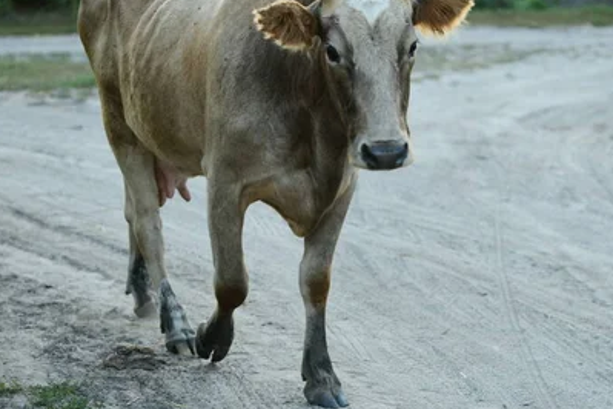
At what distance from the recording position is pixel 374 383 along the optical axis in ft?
21.9

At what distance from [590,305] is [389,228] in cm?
215

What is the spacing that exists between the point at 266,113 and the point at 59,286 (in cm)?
258

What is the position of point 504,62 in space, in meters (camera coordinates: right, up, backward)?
(2.57, 1.84, -17.68)

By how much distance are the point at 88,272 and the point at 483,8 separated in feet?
55.7

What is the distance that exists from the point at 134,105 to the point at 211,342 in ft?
5.37

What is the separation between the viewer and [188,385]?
22.0 ft

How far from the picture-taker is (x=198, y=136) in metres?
7.04

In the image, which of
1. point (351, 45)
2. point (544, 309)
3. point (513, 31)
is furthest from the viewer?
point (513, 31)

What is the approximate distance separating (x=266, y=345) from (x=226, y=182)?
120cm

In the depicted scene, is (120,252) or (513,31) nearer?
(120,252)

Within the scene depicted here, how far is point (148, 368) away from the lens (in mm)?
6960

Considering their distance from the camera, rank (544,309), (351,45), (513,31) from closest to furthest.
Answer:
(351,45) < (544,309) < (513,31)

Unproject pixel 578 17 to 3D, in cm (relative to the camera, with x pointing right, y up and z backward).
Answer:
(455, 312, -2281)

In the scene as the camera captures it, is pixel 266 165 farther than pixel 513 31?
No

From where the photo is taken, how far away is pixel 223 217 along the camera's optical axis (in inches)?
258

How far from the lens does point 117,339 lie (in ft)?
24.6

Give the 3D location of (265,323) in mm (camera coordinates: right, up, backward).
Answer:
(-233, -669, -7693)

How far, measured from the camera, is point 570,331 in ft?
24.6

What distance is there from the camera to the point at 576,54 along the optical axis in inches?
722

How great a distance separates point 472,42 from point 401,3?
13.7 metres

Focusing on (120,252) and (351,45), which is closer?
(351,45)

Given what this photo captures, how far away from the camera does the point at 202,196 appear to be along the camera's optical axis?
35.9ft
